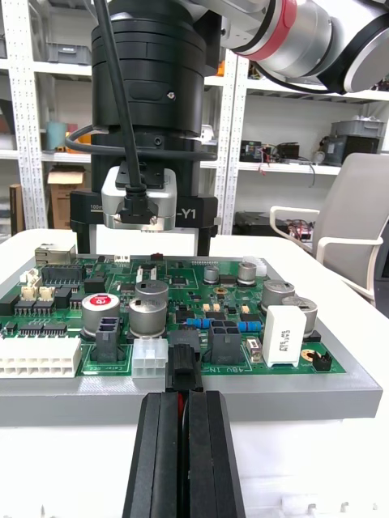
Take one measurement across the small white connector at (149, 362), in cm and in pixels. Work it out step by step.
Real size ≈ 1.6 cm
Opposite edges: (149, 338), (149, 376)
Size in pixels = 376 - 338 = 38 px
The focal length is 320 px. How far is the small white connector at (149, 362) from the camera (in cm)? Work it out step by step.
Depth = focal length * real size / size in pixels = 320 * 1.6 / 38 = 13.5 cm
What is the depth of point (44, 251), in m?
0.24
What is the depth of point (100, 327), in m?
0.15
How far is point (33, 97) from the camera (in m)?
2.00
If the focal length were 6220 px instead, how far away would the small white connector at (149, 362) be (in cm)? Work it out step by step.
Depth = focal length * real size / size in pixels = 6220 * 1.6 / 38 = 261.9 cm
